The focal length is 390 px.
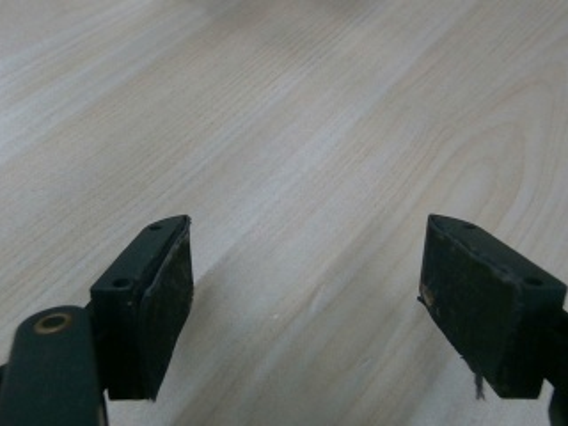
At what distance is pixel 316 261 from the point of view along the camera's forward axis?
121 millimetres

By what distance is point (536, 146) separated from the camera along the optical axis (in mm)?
147

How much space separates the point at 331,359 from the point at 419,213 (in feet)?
0.187

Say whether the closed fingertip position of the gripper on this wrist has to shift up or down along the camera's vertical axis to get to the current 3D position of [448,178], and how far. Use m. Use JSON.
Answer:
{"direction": "up", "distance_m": 0.020}

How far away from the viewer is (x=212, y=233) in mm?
123

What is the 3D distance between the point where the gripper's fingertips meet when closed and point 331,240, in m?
0.013

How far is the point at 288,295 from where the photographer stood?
11.5cm

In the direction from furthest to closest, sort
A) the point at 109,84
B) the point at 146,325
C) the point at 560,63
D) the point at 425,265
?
the point at 560,63 > the point at 109,84 > the point at 425,265 > the point at 146,325

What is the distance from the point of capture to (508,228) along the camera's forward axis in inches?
5.13

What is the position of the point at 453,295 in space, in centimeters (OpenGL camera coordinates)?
(3.7, -1.8, -8.4)

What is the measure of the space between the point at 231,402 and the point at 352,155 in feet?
0.294

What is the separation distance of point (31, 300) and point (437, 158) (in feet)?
0.463

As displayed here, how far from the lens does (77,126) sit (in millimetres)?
139

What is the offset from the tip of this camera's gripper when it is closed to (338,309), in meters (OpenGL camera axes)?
(0.008, -0.021, -0.001)

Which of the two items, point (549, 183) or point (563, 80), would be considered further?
point (563, 80)

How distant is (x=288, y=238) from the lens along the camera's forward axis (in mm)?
124

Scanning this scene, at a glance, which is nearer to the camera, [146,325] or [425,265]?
[146,325]

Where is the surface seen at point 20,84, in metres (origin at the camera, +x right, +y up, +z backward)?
(-0.102, 0.050, -0.147)

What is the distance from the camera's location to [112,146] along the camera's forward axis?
0.446ft

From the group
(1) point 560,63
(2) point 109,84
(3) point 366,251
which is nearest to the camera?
(3) point 366,251

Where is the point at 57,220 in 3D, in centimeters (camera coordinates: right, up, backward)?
(-7.3, -0.3, -12.2)

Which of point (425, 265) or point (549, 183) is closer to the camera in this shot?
point (425, 265)

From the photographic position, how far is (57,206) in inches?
4.88

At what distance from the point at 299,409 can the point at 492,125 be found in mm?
126

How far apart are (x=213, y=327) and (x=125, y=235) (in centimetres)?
4.1

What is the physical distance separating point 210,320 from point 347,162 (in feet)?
0.234

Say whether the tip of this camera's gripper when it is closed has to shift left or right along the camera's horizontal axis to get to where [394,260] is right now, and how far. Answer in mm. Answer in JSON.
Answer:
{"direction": "right", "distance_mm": 28}
